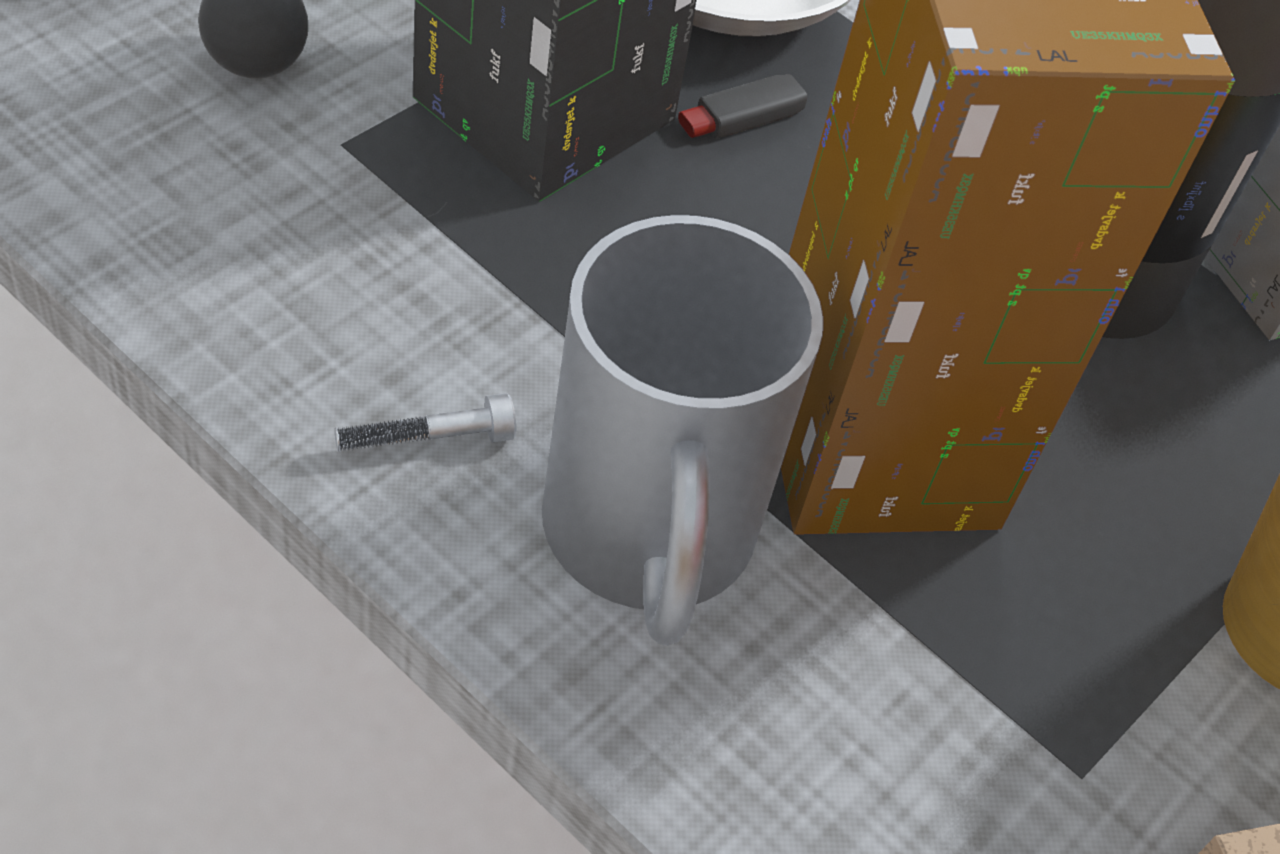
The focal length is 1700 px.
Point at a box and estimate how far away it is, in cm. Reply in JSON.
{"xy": [979, 240], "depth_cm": 43.6}
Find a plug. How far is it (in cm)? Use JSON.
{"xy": [744, 107], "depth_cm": 64.5}
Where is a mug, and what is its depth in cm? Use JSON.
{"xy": [645, 439], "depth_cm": 45.1}
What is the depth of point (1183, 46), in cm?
40.5
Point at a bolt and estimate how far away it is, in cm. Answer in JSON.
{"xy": [436, 426], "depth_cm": 53.6}
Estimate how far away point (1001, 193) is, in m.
0.423
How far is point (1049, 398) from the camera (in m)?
0.495
